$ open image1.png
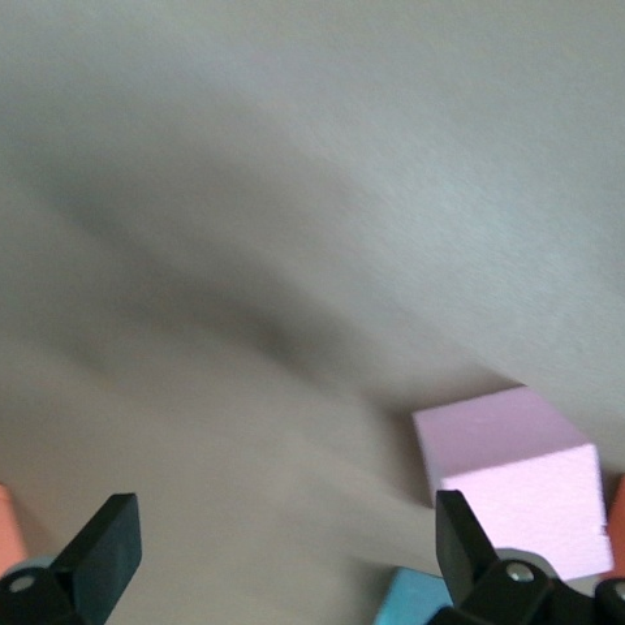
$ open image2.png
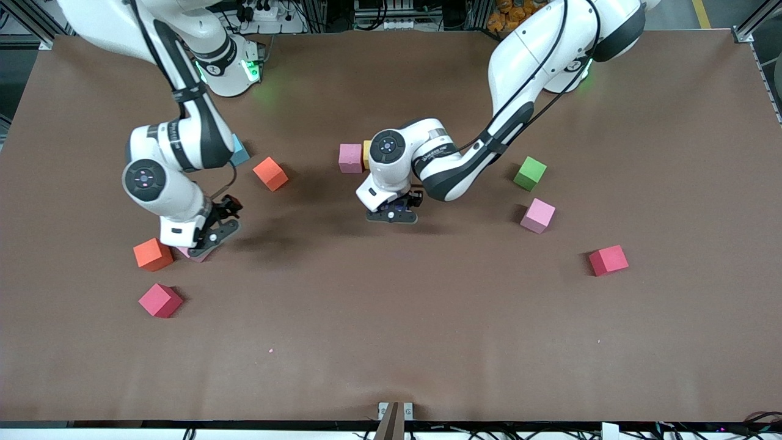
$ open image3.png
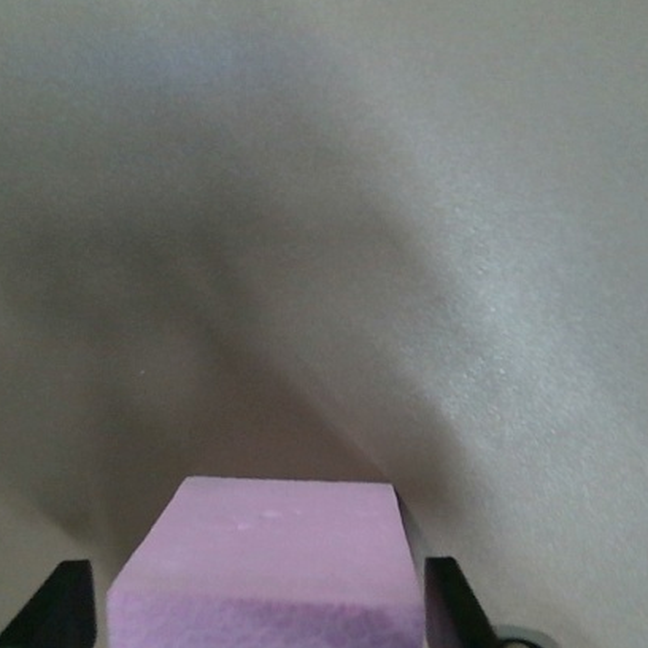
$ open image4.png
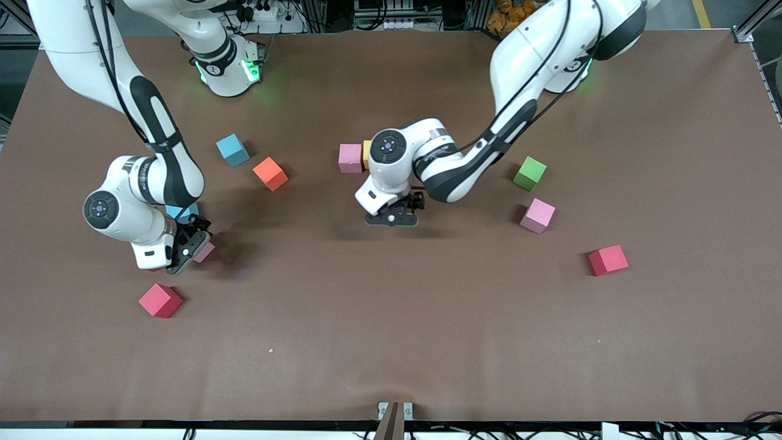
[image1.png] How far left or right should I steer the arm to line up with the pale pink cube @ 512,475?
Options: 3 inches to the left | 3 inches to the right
3 inches to the right

